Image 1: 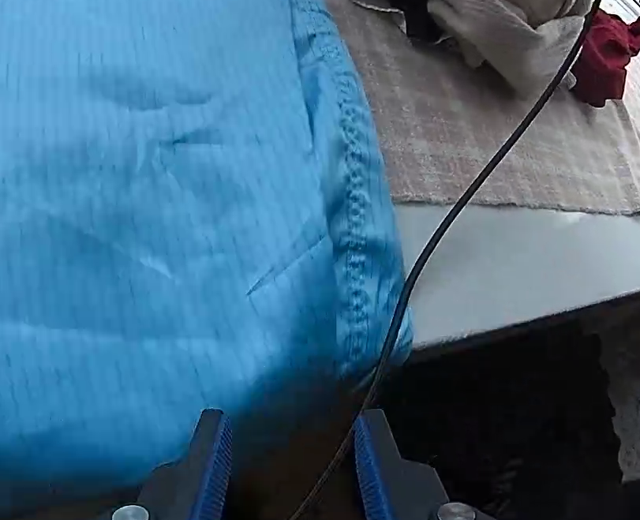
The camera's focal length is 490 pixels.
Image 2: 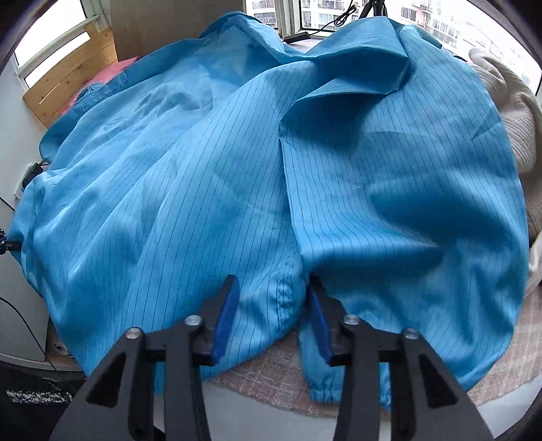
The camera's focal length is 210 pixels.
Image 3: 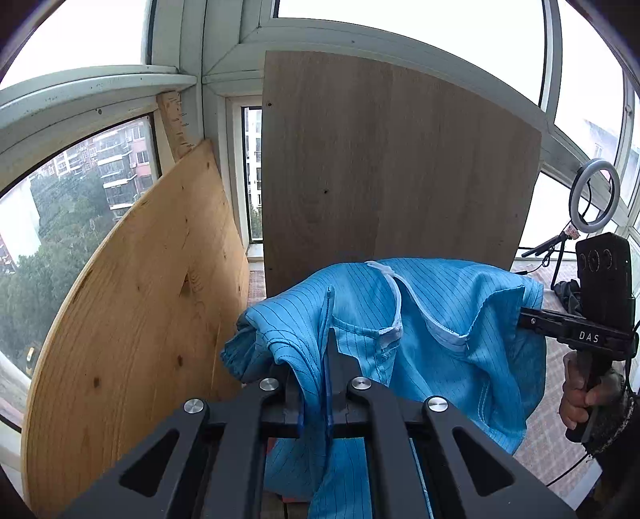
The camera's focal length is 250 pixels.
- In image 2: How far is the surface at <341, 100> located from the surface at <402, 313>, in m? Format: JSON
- {"estimate_m": 0.155}
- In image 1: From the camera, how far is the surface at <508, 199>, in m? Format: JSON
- {"estimate_m": 0.349}
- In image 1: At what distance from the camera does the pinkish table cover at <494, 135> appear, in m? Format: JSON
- {"estimate_m": 0.368}
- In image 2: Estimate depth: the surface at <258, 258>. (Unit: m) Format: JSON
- {"estimate_m": 0.114}
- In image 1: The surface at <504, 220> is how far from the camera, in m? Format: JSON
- {"estimate_m": 0.340}
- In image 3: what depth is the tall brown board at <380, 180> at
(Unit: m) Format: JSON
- {"estimate_m": 0.337}
